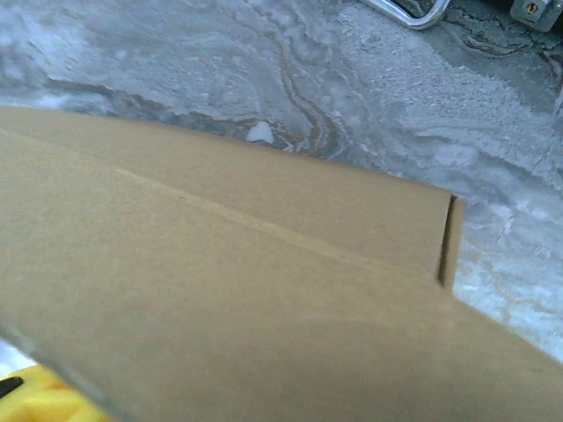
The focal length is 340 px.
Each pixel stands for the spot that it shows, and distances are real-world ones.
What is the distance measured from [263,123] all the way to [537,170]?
179 millimetres

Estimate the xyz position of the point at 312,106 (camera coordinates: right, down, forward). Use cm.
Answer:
(2.2, -7.7, 25.1)

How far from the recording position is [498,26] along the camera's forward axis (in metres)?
0.23

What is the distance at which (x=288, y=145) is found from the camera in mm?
247

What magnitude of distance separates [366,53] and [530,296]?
0.19 meters

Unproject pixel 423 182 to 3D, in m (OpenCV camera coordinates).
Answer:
(0.088, -0.018, 0.213)

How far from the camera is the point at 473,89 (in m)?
0.22

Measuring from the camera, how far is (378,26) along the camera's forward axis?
256 mm

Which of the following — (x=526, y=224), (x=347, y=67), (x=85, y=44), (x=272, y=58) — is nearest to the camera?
(x=526, y=224)

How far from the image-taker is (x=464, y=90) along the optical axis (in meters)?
0.22

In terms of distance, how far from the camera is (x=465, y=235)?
198 mm

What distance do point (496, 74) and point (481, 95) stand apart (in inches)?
0.70

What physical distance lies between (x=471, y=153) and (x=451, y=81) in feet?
0.18

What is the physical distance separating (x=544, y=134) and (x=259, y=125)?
0.18 metres

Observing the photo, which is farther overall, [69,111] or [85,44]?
[85,44]

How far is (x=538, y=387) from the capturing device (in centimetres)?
6.0

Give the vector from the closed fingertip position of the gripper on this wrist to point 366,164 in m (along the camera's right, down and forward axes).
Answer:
(0.054, -0.066, 0.134)

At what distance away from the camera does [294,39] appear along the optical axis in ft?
0.90

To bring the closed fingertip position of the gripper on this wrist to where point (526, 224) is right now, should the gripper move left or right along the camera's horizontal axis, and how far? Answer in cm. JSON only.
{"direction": "right", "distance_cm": 13.6}

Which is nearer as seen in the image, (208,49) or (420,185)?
(420,185)

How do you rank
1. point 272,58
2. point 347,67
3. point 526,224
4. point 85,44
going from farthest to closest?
point 85,44 → point 272,58 → point 347,67 → point 526,224

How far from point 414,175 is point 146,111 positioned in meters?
0.23

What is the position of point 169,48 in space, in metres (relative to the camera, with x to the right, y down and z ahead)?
(-0.103, -0.148, 0.310)

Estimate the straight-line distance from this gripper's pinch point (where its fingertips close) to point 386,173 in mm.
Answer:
156

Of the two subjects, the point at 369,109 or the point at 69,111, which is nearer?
the point at 369,109

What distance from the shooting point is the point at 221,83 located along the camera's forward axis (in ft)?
0.92
